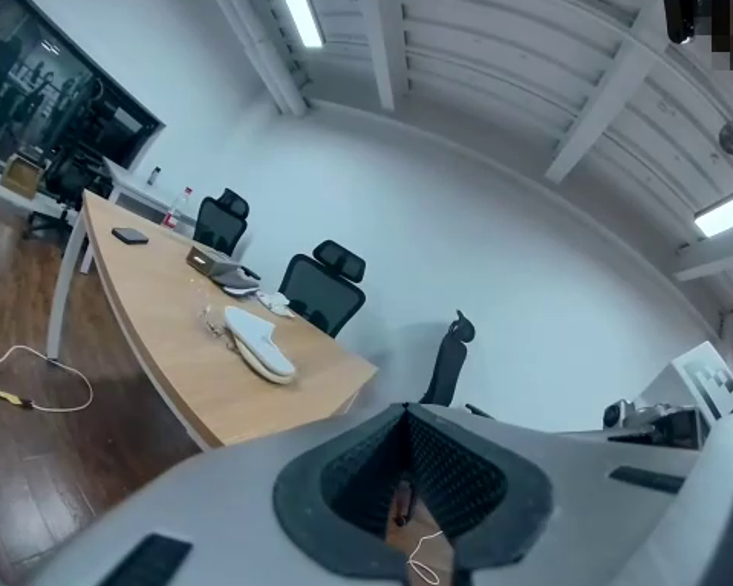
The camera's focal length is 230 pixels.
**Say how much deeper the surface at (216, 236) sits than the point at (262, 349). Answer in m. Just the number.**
1.37

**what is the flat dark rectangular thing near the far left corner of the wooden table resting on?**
the wooden tabletop

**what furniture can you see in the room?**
tables and black office chairs

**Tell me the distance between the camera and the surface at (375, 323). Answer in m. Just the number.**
1.82

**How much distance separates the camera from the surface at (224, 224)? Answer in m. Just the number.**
1.89

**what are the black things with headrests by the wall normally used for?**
they're office chairs, used for sitting at a desk.

